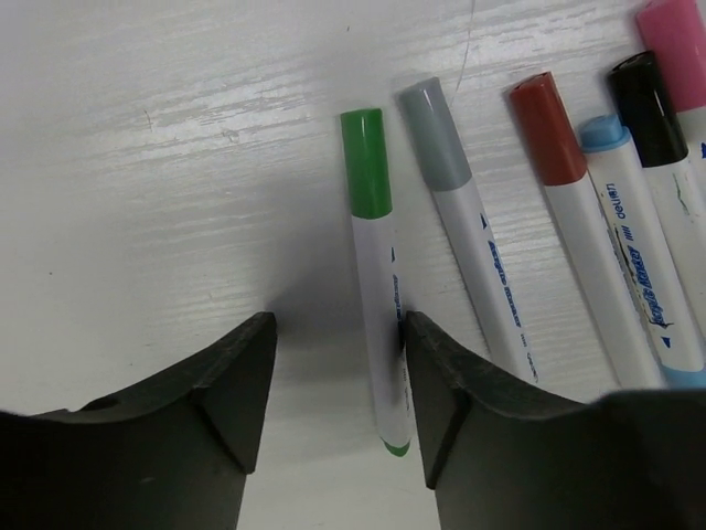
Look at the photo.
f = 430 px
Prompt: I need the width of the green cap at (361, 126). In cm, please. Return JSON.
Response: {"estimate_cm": 1.1}

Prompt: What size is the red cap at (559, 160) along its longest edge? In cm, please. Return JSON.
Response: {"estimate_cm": 3.2}

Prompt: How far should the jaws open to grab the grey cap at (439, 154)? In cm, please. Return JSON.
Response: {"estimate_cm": 1.3}

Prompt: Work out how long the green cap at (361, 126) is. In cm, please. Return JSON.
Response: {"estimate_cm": 3.1}

